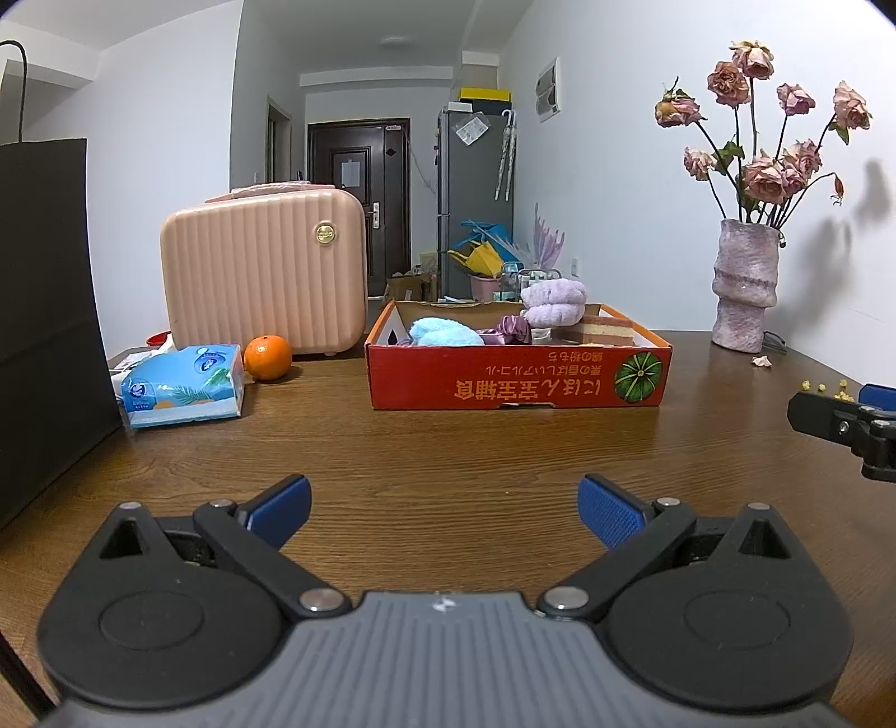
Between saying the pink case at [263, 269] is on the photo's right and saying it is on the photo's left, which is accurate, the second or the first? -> the second
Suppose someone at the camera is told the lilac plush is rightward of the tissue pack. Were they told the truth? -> yes
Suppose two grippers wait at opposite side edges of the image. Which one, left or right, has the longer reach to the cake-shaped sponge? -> left
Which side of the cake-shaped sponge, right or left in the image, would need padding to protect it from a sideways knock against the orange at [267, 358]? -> left
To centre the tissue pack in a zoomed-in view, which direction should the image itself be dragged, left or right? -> right
